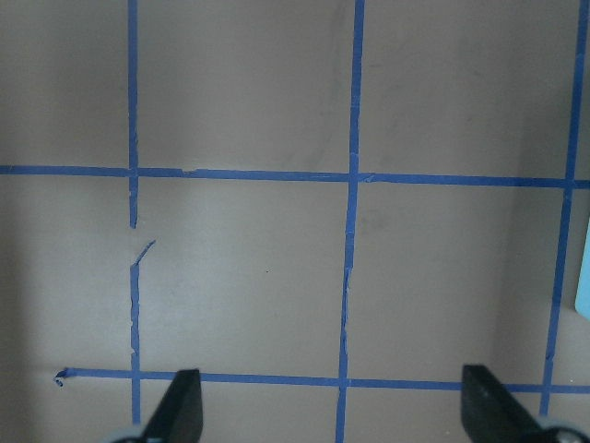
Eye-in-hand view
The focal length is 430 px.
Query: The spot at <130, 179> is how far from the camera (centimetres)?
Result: Approximately 48.0 centimetres.
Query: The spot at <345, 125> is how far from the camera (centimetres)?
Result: Approximately 46.8 centimetres.
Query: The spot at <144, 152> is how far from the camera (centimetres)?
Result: Approximately 47.6 centimetres.
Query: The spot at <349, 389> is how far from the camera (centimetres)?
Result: Approximately 50.5 centimetres.
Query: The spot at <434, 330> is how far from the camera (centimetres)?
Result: Approximately 49.5 centimetres.
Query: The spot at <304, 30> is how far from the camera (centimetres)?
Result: Approximately 45.7 centimetres.
